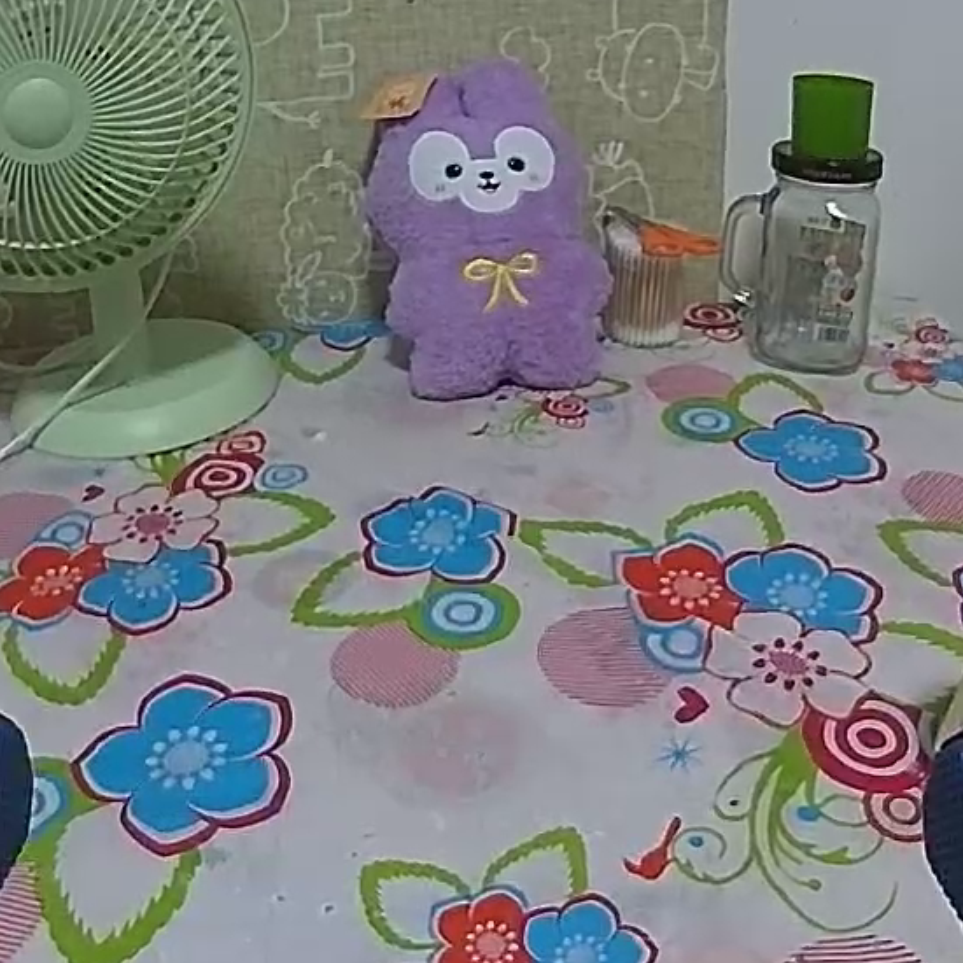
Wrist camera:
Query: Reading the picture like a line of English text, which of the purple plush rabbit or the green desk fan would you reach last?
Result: the purple plush rabbit
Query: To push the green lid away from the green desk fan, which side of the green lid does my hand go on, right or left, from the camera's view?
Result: left
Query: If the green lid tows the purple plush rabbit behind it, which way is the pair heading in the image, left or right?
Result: right
